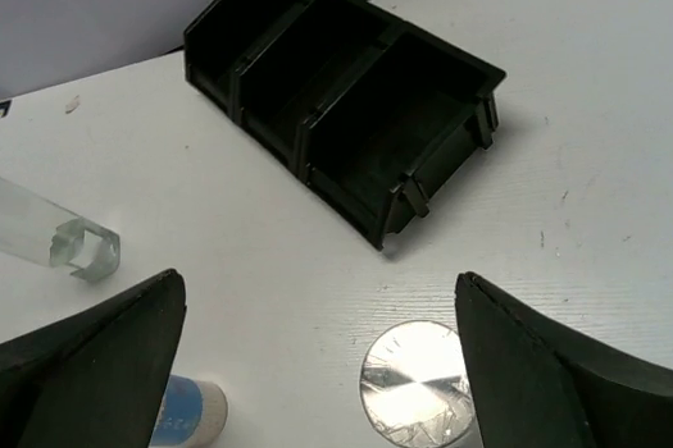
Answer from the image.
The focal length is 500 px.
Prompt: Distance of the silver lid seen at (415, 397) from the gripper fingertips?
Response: 14.9 cm

